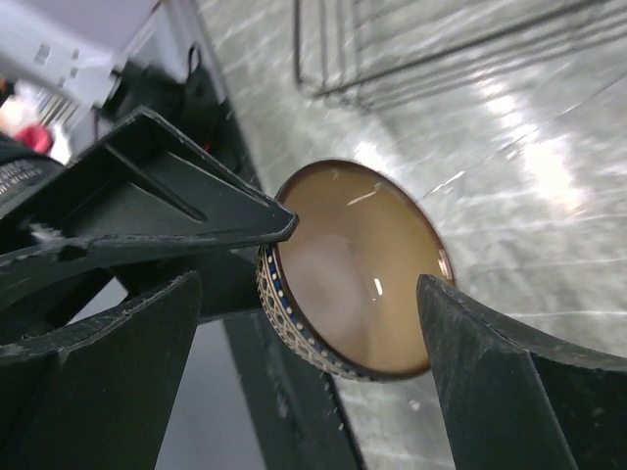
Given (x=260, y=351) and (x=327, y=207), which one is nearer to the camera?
(x=327, y=207)

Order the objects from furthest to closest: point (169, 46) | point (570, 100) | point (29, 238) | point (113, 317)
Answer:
point (169, 46) → point (570, 100) → point (29, 238) → point (113, 317)

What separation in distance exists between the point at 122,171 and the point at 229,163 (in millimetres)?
381

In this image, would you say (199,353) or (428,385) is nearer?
(428,385)

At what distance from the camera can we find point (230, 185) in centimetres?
16.1

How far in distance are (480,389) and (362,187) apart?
0.145 metres

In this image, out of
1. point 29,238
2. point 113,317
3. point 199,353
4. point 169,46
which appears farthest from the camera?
point 169,46

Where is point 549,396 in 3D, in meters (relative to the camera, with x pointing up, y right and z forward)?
(-0.026, 0.037, 0.061)

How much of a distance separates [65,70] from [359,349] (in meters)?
0.430

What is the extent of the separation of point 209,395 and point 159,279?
336 mm

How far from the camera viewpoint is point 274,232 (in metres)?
0.153

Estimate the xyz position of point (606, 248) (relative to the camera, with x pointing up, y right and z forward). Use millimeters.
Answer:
(-12, 221, 294)

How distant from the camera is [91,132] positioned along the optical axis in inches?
29.62

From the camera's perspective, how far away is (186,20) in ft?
2.069

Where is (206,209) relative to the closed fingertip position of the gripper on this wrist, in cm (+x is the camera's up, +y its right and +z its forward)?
(2.8, -4.1, 0.6)

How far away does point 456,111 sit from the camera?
371 mm

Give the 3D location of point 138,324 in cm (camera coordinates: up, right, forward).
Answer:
(-2.4, -4.7, 9.9)

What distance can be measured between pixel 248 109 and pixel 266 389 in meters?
0.363

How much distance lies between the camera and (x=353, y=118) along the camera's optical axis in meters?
0.435

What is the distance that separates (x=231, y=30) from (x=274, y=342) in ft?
1.486

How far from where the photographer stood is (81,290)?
0.193 metres

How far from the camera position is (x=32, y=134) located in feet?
2.797

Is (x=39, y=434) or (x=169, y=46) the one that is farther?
(x=169, y=46)

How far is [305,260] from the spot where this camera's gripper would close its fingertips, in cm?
5.1

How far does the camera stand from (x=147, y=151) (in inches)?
6.47

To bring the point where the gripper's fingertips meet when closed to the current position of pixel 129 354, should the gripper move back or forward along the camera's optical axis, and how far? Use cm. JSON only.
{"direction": "back", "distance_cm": 5.4}

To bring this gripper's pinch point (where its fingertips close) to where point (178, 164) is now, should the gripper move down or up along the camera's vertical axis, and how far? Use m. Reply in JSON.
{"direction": "up", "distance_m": 0.048}
